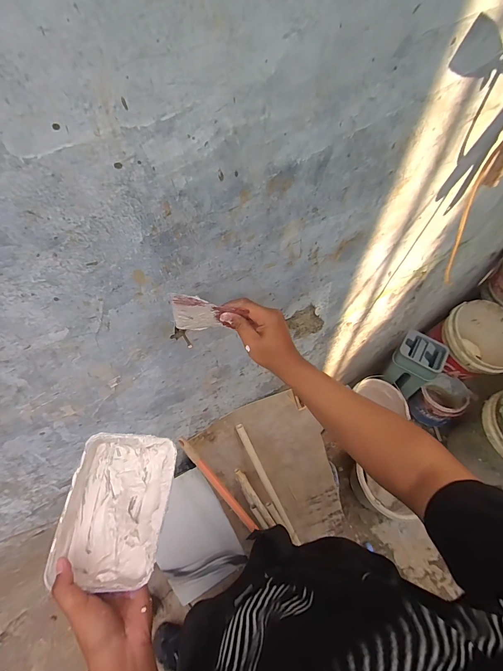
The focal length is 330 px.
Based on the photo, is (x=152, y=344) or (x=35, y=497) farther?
(x=35, y=497)

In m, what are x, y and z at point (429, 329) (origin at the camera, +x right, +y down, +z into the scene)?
(0.985, -0.036, 1.806)

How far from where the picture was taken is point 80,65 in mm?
236

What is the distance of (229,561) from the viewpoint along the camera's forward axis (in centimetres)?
121.2

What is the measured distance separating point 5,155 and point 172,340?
34.5 cm

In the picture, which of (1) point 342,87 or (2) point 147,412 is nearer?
(1) point 342,87

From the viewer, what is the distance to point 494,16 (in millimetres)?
441

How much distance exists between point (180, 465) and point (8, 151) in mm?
927

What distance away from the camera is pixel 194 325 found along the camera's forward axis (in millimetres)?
522

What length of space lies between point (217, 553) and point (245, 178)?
1.285 meters

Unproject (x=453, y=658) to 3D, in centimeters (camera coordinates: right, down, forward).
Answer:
(13.2, 21.1, 21.3)

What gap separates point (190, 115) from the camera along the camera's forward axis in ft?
0.995

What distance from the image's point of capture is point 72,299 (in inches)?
14.94

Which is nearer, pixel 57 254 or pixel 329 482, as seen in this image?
pixel 57 254

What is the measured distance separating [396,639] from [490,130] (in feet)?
2.807

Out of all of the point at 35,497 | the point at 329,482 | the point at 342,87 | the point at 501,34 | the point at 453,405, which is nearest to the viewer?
the point at 342,87

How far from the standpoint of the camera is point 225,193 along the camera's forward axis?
0.392 meters

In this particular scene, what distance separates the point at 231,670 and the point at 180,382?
44.4 centimetres

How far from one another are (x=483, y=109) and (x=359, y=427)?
0.614m

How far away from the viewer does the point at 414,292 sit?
1.207 m

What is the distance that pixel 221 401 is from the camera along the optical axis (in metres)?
0.868

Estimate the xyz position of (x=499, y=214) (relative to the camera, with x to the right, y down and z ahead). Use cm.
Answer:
(86.0, -42.1, 113.1)

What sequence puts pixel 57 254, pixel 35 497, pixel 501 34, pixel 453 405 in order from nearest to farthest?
pixel 57 254 → pixel 501 34 → pixel 35 497 → pixel 453 405
